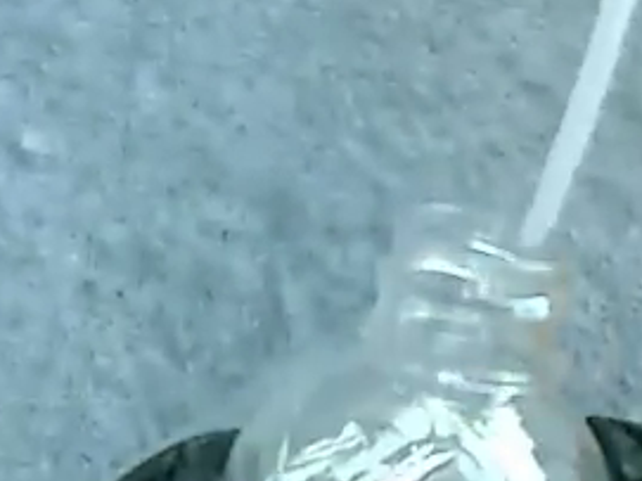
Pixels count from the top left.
Q1. From where this photo was taken, how far away is the surface at (x=15, y=74)?
A) 27.7 centimeters
B) 43.9 centimeters
A1. A

Q2. Range to the surface at (x=640, y=103)?
A) 61.8 centimeters
B) 29.8 centimeters
C) 42.9 centimeters
A2. B

Q3. Compare the depth of the surface at (x=486, y=36) and the surface at (x=429, y=458); which is closer to the camera?
A) the surface at (x=429, y=458)
B) the surface at (x=486, y=36)
A3. A

Q4. Which of the surface at (x=541, y=126) and the surface at (x=339, y=444) is at the front, depth-wise?
A) the surface at (x=541, y=126)
B) the surface at (x=339, y=444)
A4. B

Q5. What's the camera's distance to the surface at (x=377, y=34)?
A) 29.9 centimeters
B) 61.9 centimeters
A5. A

Q6. how far is it the surface at (x=429, y=458) to the surface at (x=486, y=36)
A) 50.7 centimeters
B) 19.6 centimeters
C) 31.5 centimeters
A6. B

